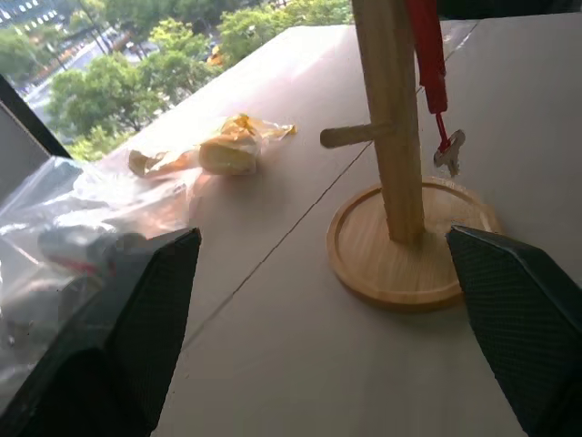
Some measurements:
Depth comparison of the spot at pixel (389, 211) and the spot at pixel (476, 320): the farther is the spot at pixel (389, 211).
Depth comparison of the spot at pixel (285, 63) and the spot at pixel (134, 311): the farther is the spot at pixel (285, 63).
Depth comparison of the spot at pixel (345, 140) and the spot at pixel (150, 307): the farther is the spot at pixel (345, 140).
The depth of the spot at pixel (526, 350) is 69 mm.
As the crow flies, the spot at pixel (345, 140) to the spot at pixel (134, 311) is 151 mm.
